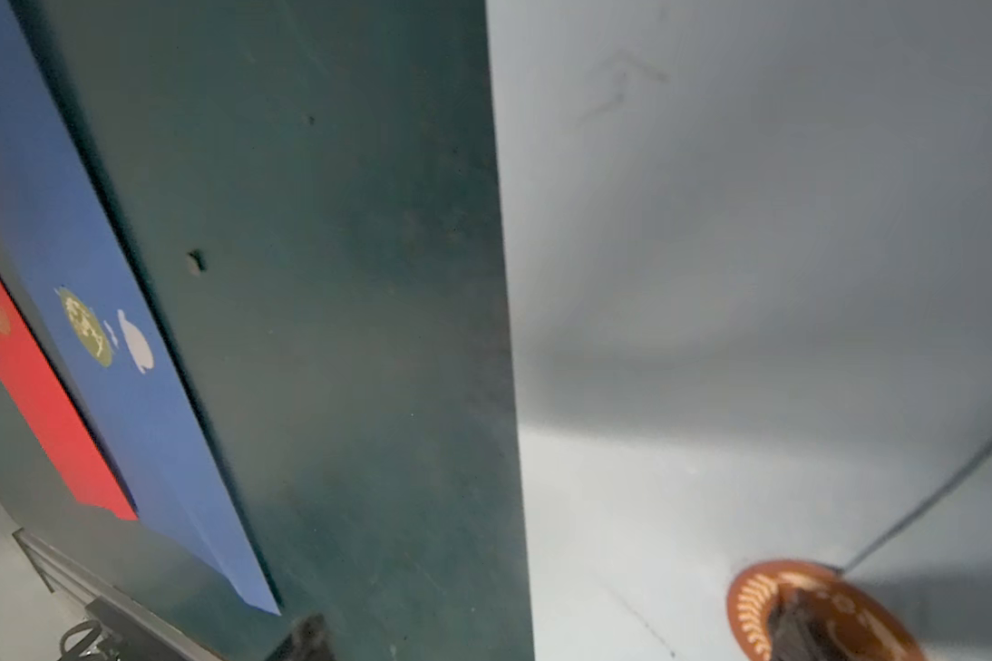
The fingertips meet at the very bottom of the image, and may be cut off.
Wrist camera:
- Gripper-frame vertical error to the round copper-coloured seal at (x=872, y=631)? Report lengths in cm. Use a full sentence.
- In the tool frame, the up-or-down offset from the tool line to the round copper-coloured seal at (x=872, y=631) is 0.8 centimeters up.
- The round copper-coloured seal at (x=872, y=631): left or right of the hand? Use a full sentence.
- To line up with the round copper-coloured seal at (x=872, y=631), the gripper must shift right.
